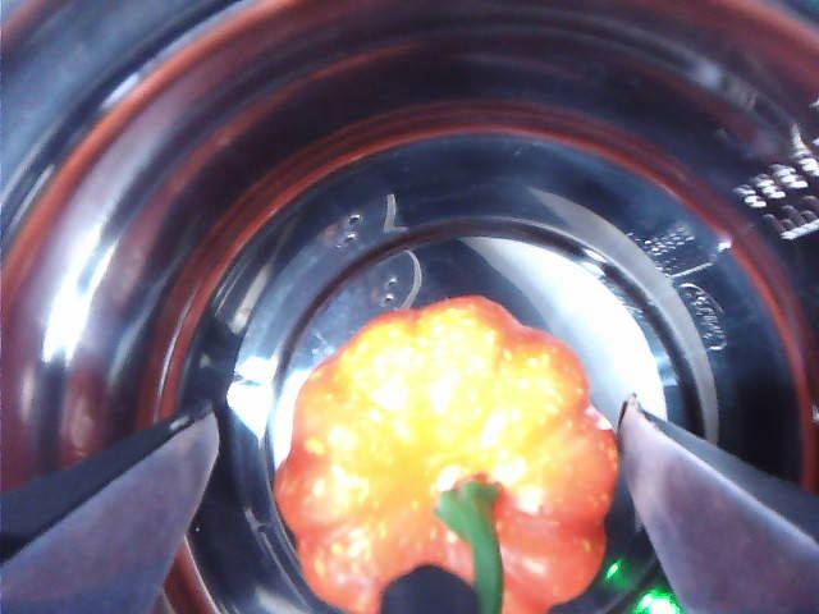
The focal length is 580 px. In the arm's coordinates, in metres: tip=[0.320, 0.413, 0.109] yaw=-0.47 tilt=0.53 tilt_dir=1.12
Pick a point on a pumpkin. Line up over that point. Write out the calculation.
Pumpkin: at (448, 448)
Where the gripper would land: (419, 416)
Gap right in the picture: about 0.006 m
Gap up in the picture: about -0.006 m
Picture right, in the arm's axes = (cos(yaw), sin(yaw)) = (cos(-0.47), sin(-0.47)) = (0.892, -0.453)
Picture up, in the arm's axes = (-sin(yaw), cos(yaw)) = (0.453, 0.892)
Move = gap right * picture right + gap up * picture up = 0.006 * (0.892, -0.453) + (-0.006) * (0.453, 0.892) = (0.003, -0.008) m
Target = tip + move = (0.320, 0.413) + (0.003, -0.008) = (0.323, 0.405) m
Distance to move = sqrt(0.003^2 + (-0.008)^2) = 0.009 m
Lined up to begin with (within 0.02 m)? 0.009 < 0.02, so yes
